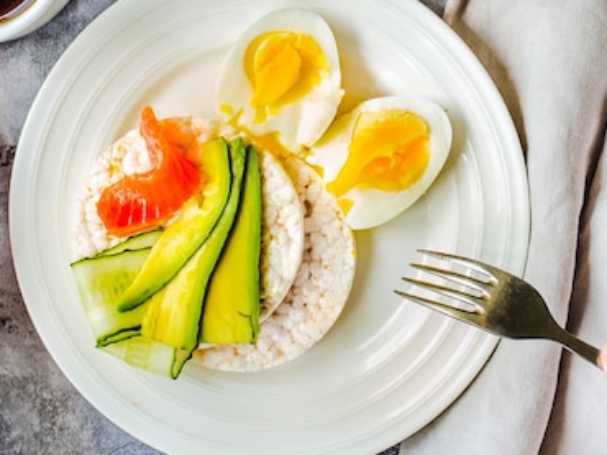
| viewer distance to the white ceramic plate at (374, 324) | 67.3 cm |
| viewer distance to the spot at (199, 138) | 66.5 cm |
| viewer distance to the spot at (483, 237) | 66.0 cm |
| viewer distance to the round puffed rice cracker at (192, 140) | 66.4 cm |
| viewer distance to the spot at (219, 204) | 64.6 cm |
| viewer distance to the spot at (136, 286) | 65.0 cm |
